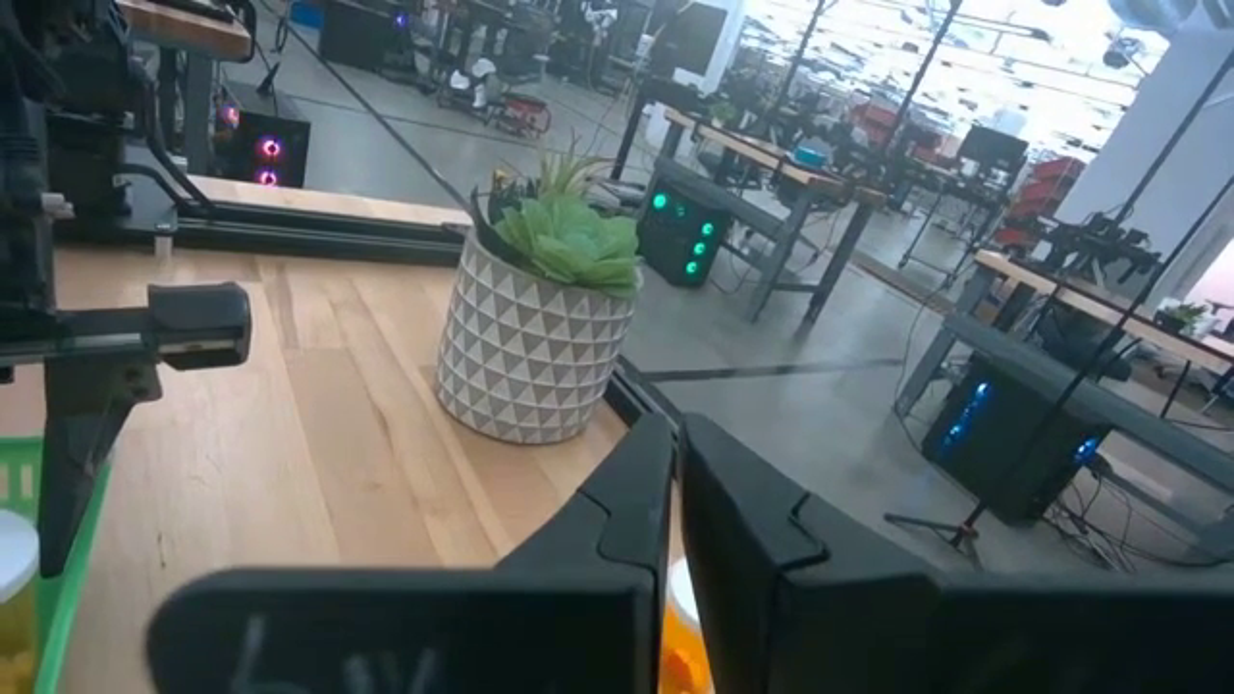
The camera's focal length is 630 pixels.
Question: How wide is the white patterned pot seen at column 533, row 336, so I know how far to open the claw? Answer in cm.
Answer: 12.1 centimetres

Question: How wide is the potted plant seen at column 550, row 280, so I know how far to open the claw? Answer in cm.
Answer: 12.2 centimetres

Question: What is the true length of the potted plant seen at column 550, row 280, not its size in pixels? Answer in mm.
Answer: 210 millimetres

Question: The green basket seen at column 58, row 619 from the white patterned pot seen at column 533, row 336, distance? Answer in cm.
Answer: 26.2 centimetres

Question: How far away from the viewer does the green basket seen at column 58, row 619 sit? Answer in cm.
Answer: 20.8 centimetres

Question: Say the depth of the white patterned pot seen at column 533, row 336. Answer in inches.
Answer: 16.2 inches

